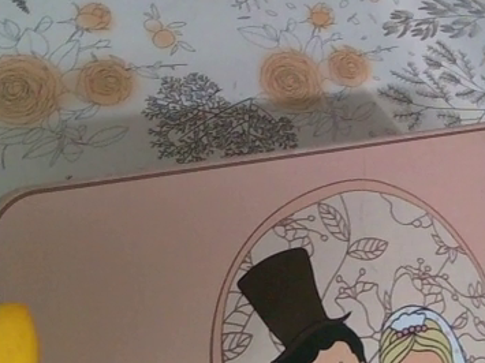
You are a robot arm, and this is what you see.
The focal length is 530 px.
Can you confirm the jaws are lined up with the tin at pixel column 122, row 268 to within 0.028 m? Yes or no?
no
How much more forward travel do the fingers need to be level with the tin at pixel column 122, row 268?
0.063 m.
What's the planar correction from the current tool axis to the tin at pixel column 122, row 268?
Left: 0.055 m; down: 0.040 m.
